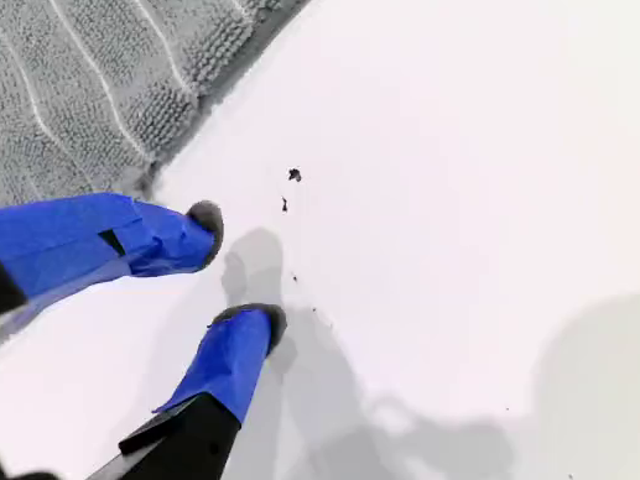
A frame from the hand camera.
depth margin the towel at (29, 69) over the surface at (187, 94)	0.026 meters.
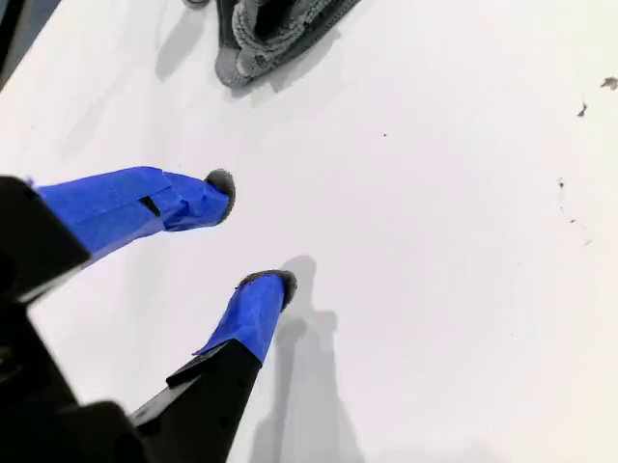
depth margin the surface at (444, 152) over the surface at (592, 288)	0.033 meters.
